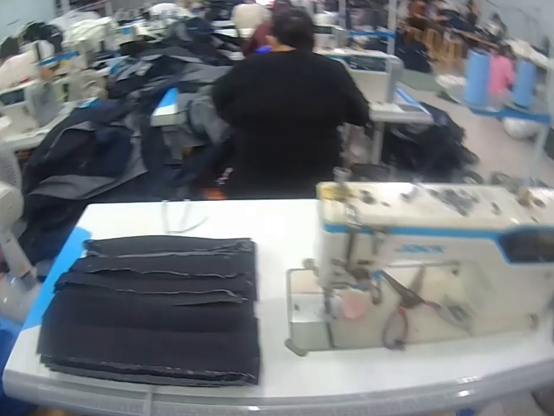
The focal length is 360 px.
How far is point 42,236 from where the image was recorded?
37.33 inches

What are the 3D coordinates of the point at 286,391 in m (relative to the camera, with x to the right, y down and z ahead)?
(0.014, 0.260, 0.471)

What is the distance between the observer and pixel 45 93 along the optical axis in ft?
4.209

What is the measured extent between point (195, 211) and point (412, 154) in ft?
5.809

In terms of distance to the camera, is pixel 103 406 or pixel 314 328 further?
pixel 314 328

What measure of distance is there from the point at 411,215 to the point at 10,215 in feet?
2.863

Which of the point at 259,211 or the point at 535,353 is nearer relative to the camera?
the point at 535,353

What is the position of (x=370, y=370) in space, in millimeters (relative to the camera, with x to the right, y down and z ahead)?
(141, 244, 496)

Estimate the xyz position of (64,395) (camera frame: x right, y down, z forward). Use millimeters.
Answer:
(-335, 286, 438)

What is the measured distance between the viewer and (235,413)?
0.451 m

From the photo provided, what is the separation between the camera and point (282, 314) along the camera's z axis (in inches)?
23.35

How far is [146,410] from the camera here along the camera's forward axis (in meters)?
0.440

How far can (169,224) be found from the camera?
0.790 m

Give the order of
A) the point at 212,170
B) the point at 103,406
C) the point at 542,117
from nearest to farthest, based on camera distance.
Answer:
the point at 103,406, the point at 542,117, the point at 212,170

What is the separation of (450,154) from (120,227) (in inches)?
81.07

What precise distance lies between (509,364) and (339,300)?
1.087 ft

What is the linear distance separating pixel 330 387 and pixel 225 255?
285 millimetres

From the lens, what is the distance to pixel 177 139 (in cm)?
136.6

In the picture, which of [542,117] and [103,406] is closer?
[103,406]

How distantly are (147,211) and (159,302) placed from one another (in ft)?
1.198

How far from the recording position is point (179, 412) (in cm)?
44.9

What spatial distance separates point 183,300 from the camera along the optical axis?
20.33 inches

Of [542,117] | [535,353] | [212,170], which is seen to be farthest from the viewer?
[212,170]
